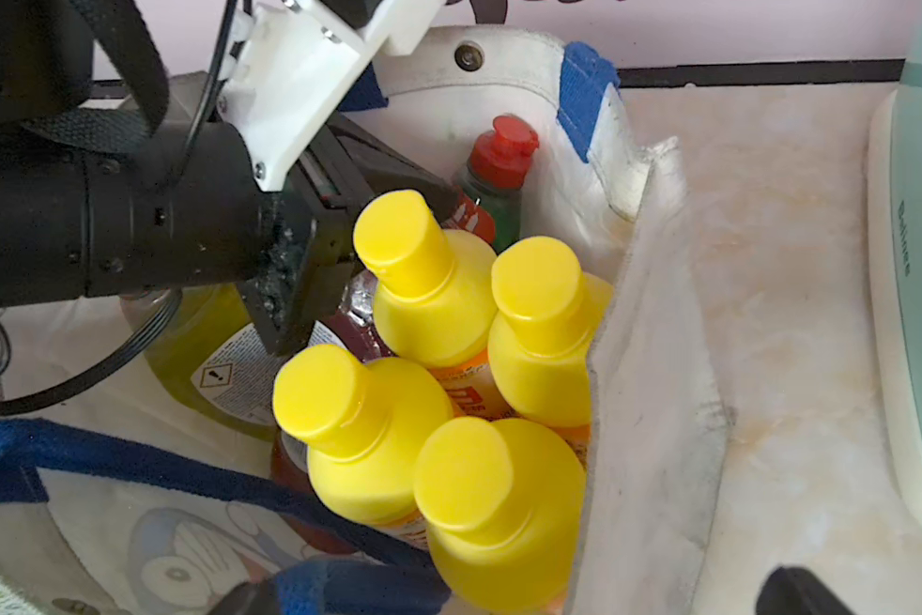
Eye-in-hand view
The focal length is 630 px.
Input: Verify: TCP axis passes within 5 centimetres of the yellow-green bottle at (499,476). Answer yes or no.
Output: yes
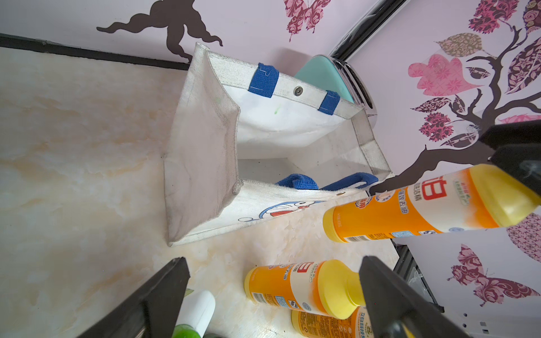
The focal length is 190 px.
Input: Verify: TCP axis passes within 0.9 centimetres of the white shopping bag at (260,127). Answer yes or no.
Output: no
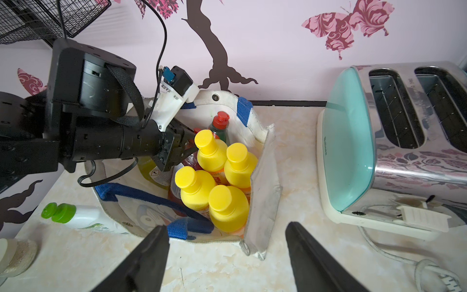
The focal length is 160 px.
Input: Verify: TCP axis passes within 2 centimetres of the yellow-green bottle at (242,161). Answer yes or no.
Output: no
